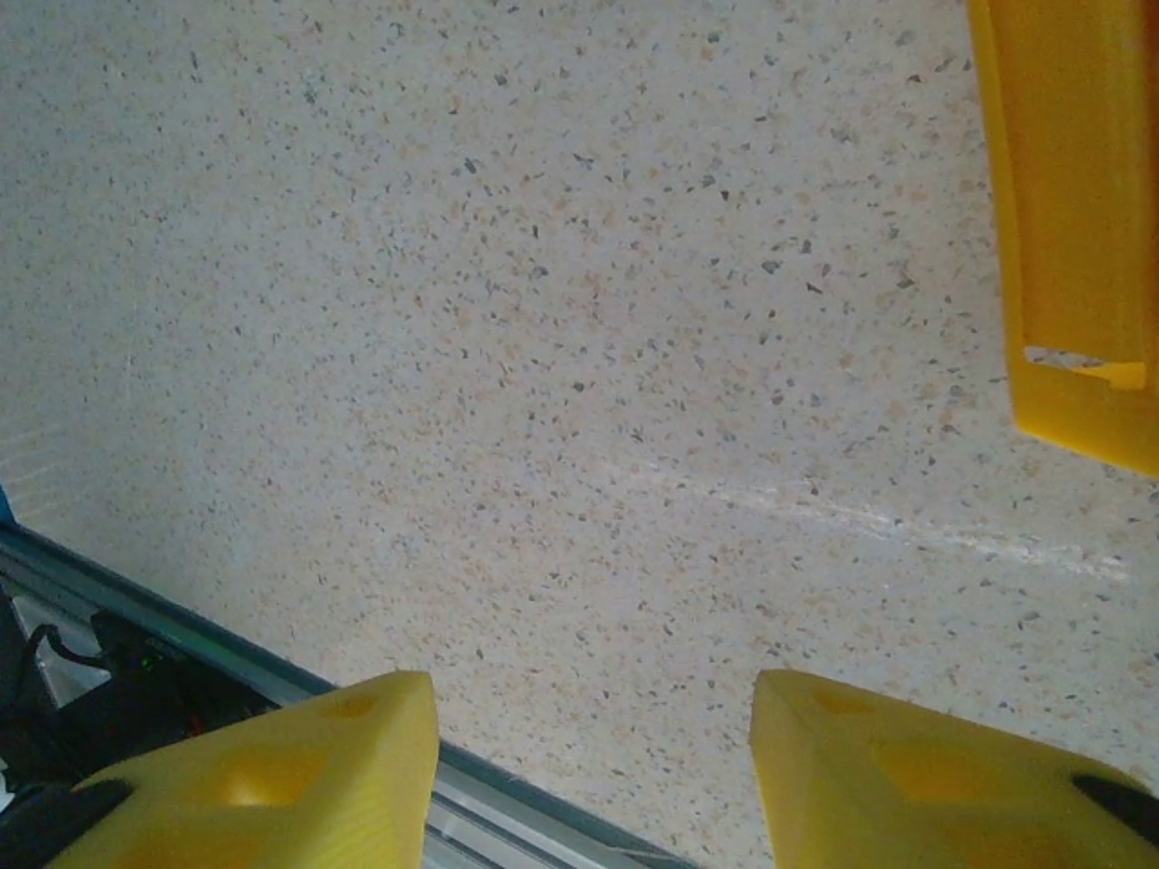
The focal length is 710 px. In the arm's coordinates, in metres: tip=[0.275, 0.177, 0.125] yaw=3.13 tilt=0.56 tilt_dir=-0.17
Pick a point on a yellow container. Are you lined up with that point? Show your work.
Yellow container: at (1078, 218)
Spot straight below the gripper: (824, 432)
Offset right in the image ≈ 0.043 m
Offset up in the image ≈ 0.059 m
Image right, in the arm's axes = (cos(yaw), sin(yaw)) = (cos(3.13), sin(3.13)) = (-1.000, 0.012)
Image up, in the arm's axes = (-sin(yaw), cos(yaw)) = (-0.012, -1.000)
Move = offset right × image right + offset up × image up = 0.043 × (-1.000, 0.012) + 0.059 × (-0.012, -1.000) = (-0.044, -0.058) m
Target = tip + move = (0.275, 0.177) + (-0.044, -0.058) = (0.231, 0.119) m
Length of the move = √((-0.044)² + (-0.058)²) = 0.073 m
Lined up (within 0.02 m)? 0.073 ≥ 0.02, so no
